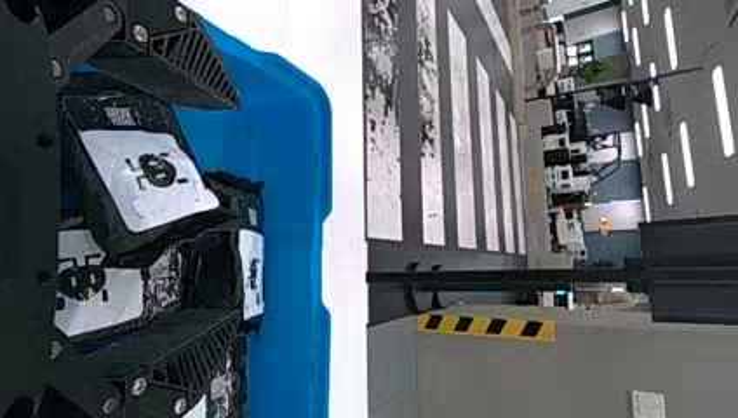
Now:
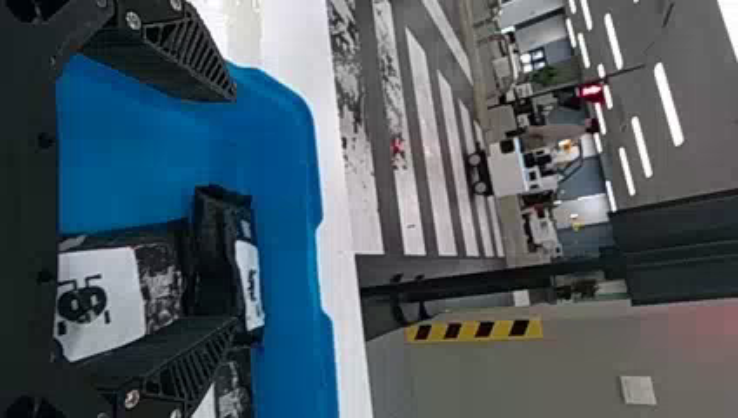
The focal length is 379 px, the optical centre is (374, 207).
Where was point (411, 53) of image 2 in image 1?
[451, 38]
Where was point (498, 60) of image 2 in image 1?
[542, 50]
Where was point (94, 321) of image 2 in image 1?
[92, 298]
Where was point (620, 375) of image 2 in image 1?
[631, 389]
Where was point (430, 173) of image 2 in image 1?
[458, 163]
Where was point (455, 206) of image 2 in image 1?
[480, 199]
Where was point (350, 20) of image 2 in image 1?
[391, 0]
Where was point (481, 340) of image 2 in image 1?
[491, 337]
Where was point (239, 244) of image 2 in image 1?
[244, 233]
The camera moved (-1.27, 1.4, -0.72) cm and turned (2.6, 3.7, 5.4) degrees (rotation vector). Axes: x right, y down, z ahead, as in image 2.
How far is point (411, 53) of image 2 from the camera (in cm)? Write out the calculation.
In image 1: (451, 38)
Lens distortion: small
Without the rotation = (451, 38) rotated by (-2.6, -3.7, -5.4) degrees = (410, 55)
Parallax in y = 55 − 53 = 2 px, too small to triangulate
Depth by eye ≈ 367.6 cm
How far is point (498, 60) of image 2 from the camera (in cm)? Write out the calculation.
In image 1: (542, 50)
Lens distortion: small
Without the rotation = (542, 50) rotated by (-2.6, -3.7, -5.4) degrees = (497, 60)
Parallax in x = 497 − 498 = -1 px, too small to triangulate
Depth by eye ≈ 672.1 cm
